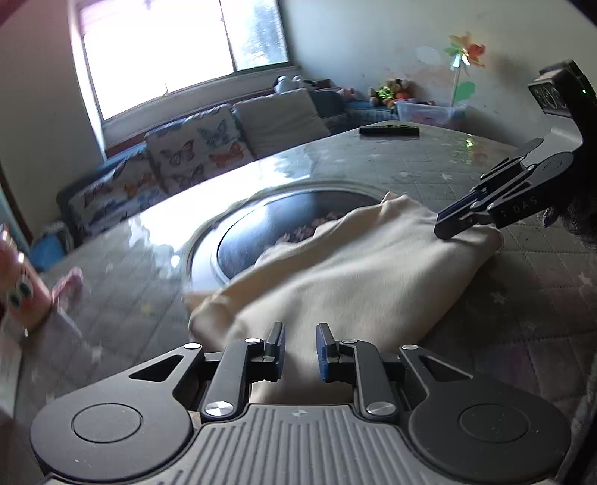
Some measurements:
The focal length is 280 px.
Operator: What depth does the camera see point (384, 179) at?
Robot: Around 1.4ft
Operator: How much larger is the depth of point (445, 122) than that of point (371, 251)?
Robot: Around 3.6ft
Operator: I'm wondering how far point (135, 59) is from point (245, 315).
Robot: Around 9.4ft
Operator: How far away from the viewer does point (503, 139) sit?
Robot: Around 4.0ft
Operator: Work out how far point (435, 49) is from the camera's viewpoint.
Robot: Around 4.2ft
